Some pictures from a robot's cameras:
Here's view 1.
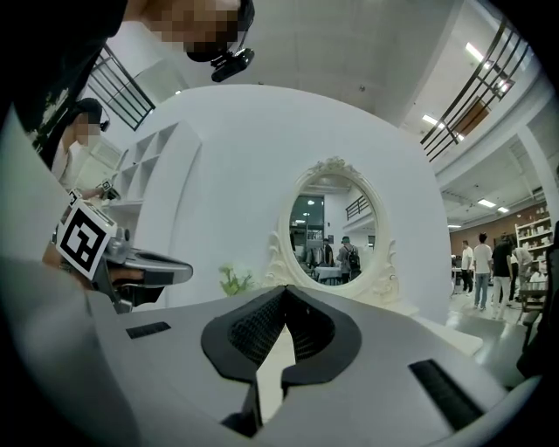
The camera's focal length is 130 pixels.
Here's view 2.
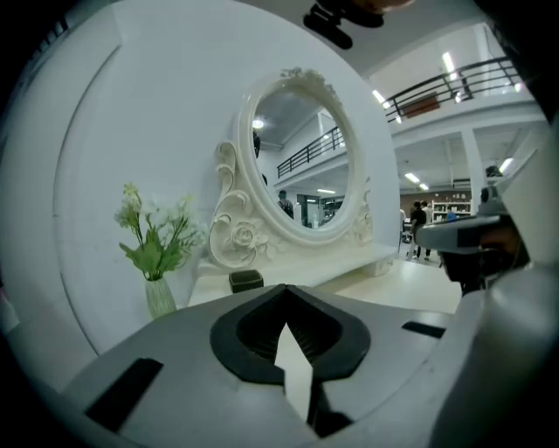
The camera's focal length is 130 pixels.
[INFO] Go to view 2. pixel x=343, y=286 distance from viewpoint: 38 centimeters.
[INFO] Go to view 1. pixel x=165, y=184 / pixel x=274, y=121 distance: 85 centimeters.
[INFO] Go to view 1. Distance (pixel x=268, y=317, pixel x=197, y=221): 81 centimeters.
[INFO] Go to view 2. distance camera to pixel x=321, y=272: 32 centimeters.
